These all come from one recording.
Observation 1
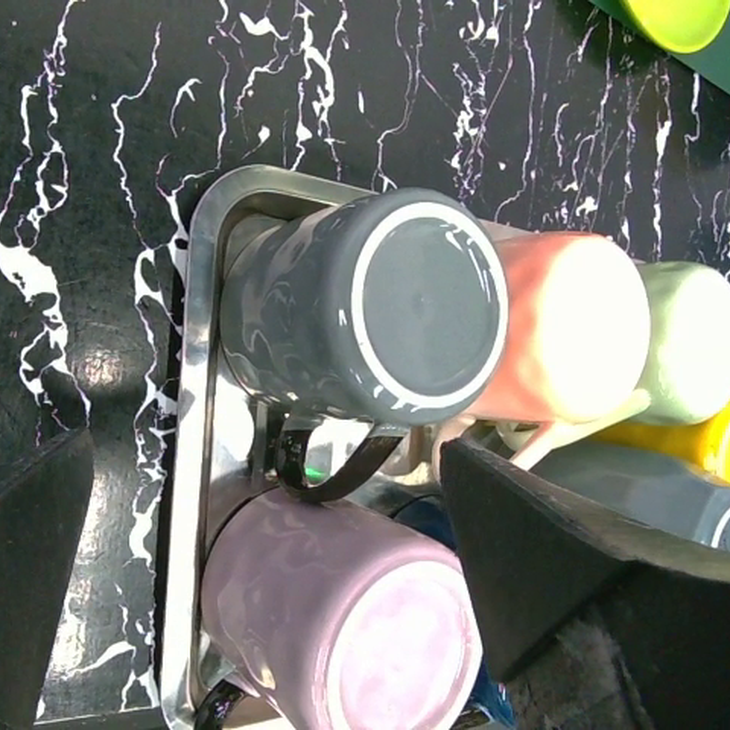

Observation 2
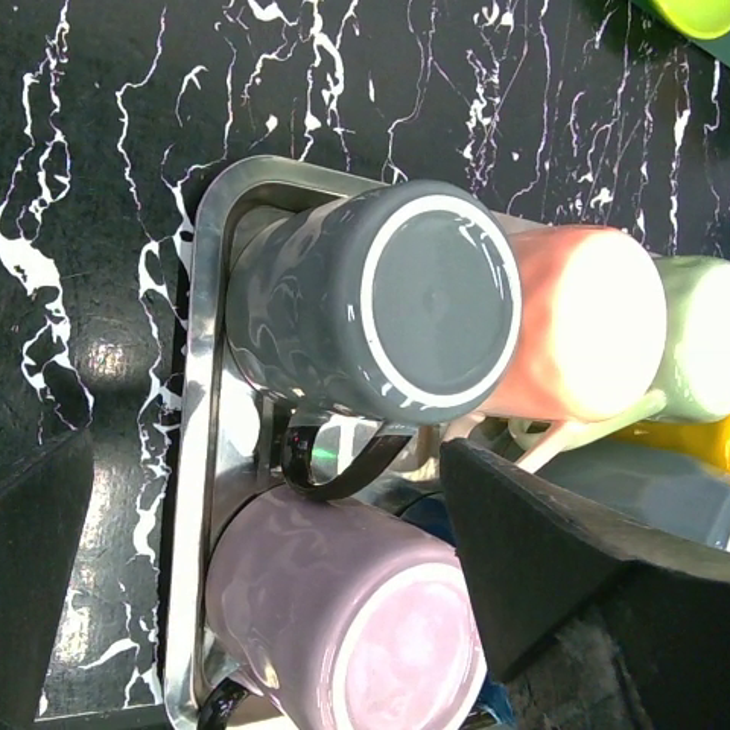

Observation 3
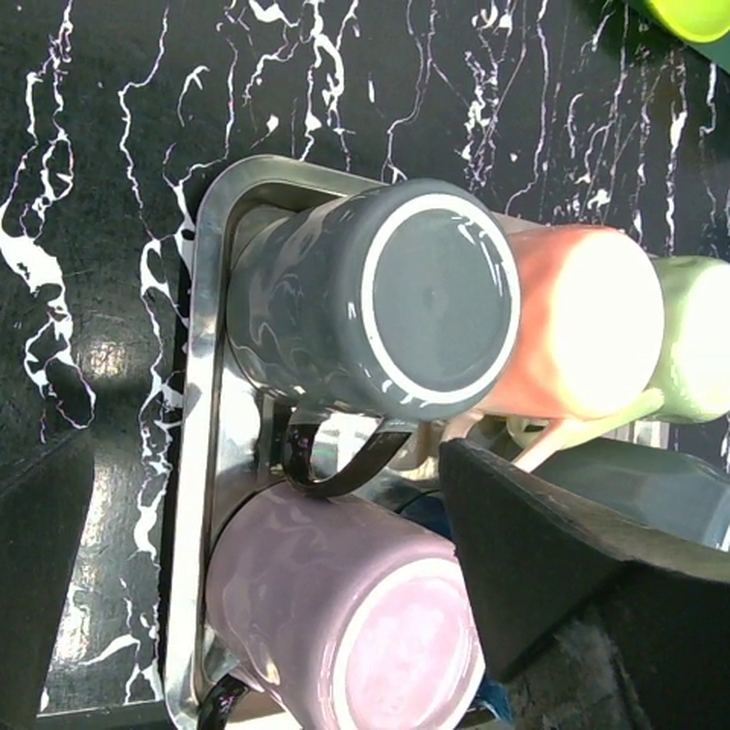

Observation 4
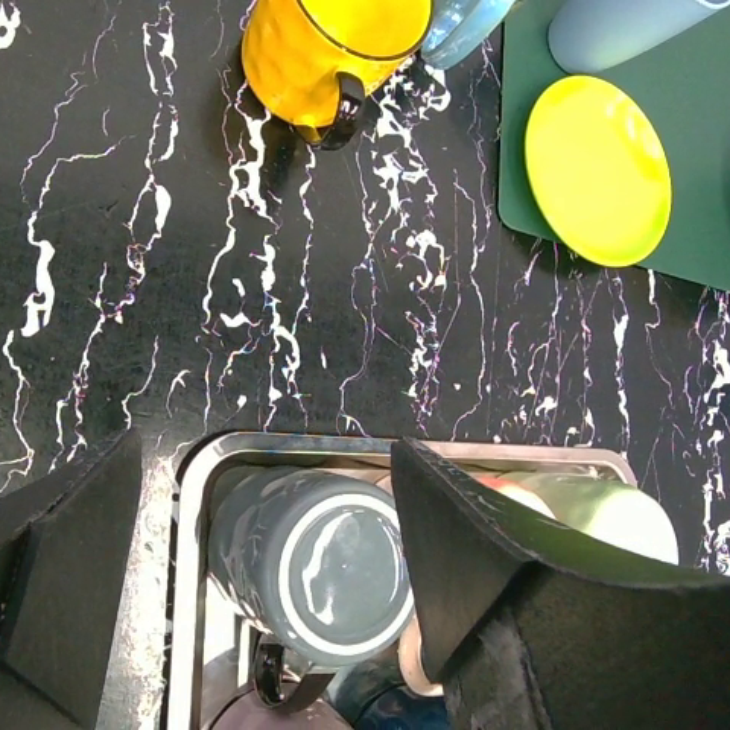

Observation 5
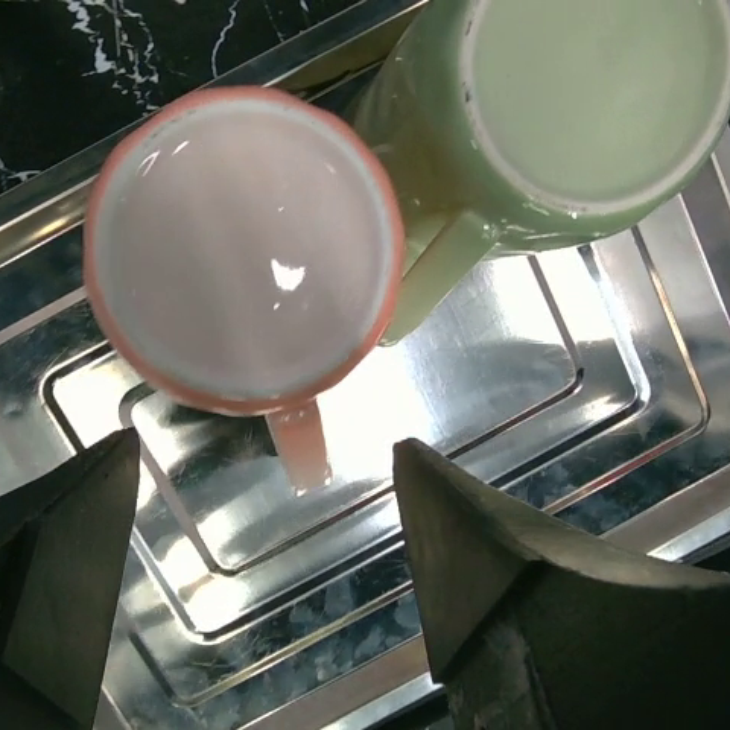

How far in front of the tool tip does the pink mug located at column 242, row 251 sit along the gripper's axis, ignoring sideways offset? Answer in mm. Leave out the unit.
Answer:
29
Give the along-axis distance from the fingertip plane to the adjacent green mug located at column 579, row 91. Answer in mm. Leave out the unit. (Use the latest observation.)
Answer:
61
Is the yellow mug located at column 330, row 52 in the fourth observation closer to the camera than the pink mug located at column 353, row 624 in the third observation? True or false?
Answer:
False.
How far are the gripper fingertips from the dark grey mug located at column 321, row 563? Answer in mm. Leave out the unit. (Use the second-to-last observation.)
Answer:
132
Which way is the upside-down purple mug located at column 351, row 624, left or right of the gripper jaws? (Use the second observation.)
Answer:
right
